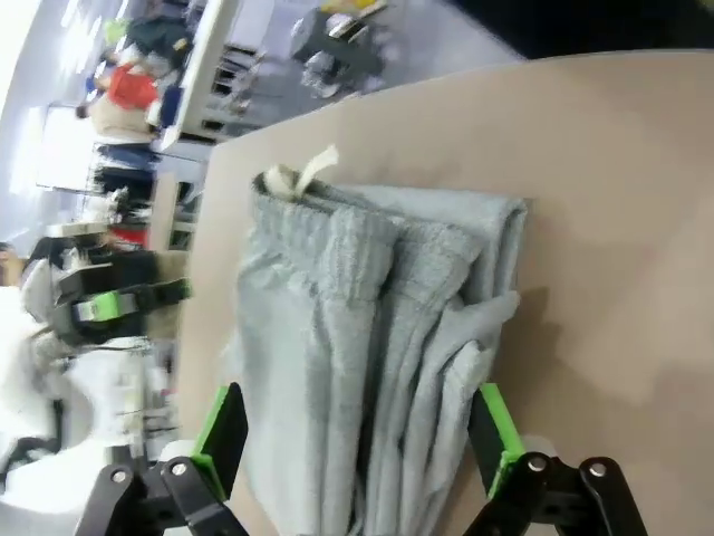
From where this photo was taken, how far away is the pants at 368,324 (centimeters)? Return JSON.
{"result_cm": 18.4}

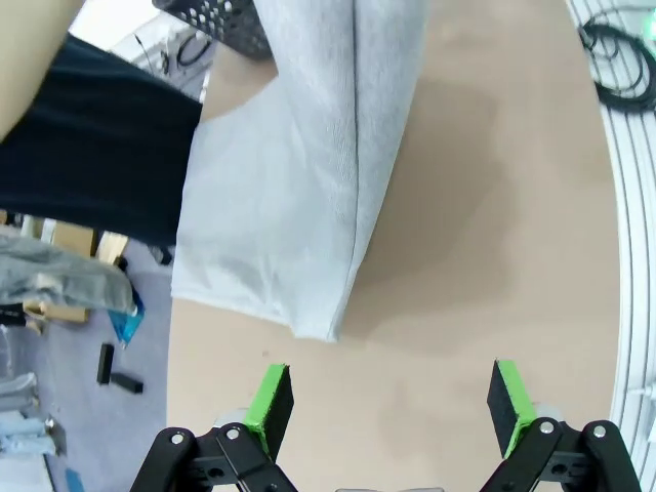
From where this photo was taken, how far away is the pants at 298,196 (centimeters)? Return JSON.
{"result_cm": 46.7}

